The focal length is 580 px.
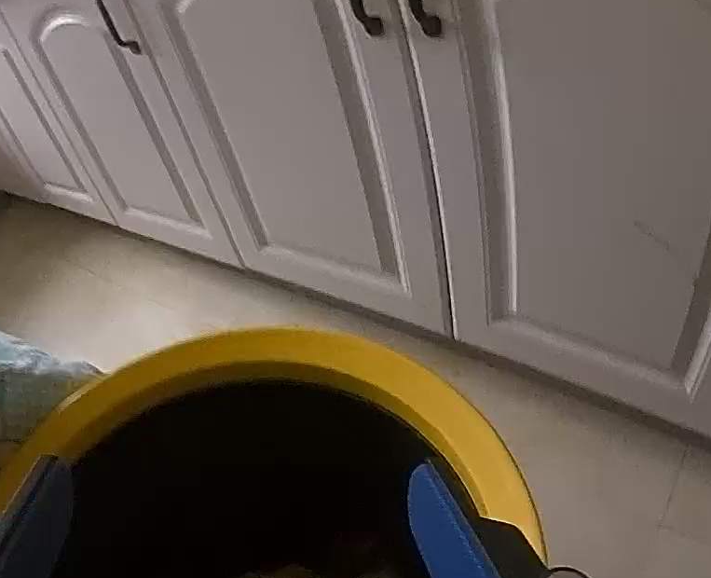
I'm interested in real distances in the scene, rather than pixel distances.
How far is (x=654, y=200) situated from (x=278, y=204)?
20.40 inches

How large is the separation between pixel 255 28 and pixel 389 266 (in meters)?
0.353

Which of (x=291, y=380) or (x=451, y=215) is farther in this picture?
(x=451, y=215)

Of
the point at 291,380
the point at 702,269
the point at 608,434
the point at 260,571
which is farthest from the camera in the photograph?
the point at 608,434

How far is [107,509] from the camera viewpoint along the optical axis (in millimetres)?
292

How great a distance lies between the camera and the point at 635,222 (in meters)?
0.496

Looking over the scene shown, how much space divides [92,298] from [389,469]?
108.4 cm

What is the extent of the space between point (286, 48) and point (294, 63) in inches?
0.79

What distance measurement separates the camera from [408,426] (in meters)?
0.256

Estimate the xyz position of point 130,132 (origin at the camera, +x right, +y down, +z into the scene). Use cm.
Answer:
(-37.0, -27.0, 88.8)

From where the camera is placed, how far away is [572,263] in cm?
57.9

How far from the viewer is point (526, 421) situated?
0.748 meters

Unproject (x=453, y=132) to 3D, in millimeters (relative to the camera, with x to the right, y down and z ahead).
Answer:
(101, -155, 554)

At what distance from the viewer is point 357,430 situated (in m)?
0.284

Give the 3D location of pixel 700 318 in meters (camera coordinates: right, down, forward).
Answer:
(0.361, 0.024, 0.513)

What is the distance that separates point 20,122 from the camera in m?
1.128

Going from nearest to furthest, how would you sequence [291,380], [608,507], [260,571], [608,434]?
1. [291,380]
2. [260,571]
3. [608,507]
4. [608,434]

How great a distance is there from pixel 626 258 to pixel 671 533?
1.149 ft

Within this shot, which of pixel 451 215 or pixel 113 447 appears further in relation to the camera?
pixel 451 215

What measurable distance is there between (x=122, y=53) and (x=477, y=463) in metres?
0.779

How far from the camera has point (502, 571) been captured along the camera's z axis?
84 mm

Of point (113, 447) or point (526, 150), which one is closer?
point (113, 447)

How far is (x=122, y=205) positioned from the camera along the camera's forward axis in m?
1.112
